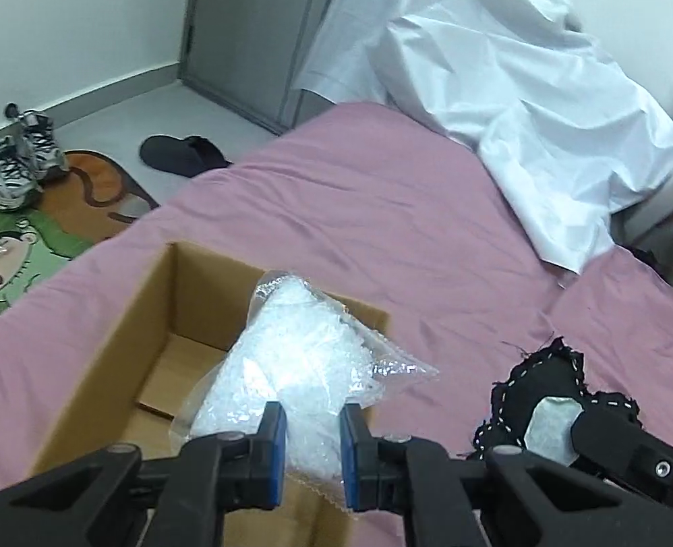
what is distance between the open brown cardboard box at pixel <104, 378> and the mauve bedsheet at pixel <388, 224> 35.2 cm
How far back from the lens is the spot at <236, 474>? 9.5 cm
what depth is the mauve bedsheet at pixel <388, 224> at 53.5 cm
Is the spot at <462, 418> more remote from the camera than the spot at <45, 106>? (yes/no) no
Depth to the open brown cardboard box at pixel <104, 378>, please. 25.7 cm
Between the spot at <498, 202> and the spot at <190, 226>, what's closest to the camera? the spot at <190, 226>
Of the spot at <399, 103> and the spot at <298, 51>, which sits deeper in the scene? the spot at <298, 51>
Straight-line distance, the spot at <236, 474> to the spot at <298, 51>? 141.0 cm
